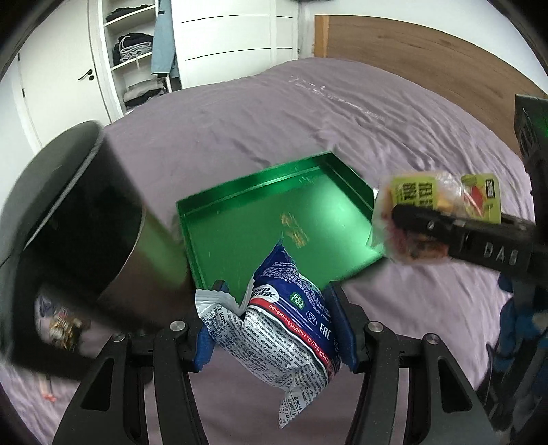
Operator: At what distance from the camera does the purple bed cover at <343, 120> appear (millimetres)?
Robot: 506 mm
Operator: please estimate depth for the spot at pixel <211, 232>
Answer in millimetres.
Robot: 312 mm
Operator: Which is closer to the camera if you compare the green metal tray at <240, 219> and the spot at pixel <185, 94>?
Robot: The green metal tray at <240, 219>
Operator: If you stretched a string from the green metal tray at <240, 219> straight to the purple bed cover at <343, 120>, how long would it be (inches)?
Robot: 16.4 in
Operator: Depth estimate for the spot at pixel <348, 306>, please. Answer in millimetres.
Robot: 88 mm
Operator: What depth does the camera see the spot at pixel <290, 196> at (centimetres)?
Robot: 35.4 cm
